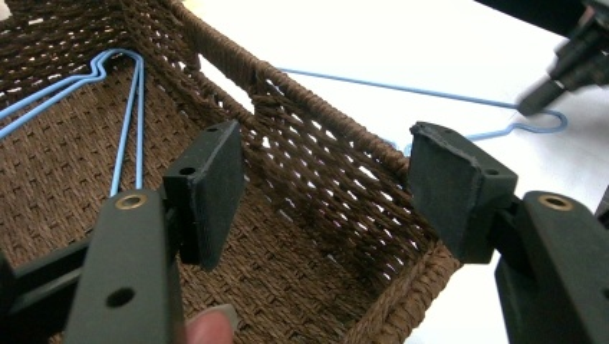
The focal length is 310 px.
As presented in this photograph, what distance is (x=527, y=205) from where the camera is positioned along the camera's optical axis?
0.230 ft

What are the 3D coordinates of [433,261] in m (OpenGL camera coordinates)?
(0.047, -0.033, -0.113)

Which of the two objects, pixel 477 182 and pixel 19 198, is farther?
pixel 19 198

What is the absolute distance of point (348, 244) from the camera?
0.209 m

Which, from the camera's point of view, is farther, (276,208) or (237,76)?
(276,208)

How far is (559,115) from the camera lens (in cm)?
36.8

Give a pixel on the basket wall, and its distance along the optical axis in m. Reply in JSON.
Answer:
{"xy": [323, 144], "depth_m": 0.180}

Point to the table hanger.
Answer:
(402, 89)

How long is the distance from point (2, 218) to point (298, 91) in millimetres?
239

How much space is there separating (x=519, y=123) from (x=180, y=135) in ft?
1.205

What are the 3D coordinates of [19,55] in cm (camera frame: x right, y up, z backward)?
(-26.6, 10.9, -28.9)

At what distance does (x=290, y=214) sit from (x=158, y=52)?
0.658ft

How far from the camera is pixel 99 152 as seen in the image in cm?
27.2

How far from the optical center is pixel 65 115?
295mm

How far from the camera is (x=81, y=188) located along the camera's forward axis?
24.9cm

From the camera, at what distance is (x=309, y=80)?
0.368 meters

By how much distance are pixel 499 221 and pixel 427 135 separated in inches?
1.35

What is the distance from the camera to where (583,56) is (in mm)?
311

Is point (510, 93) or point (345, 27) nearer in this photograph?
point (510, 93)
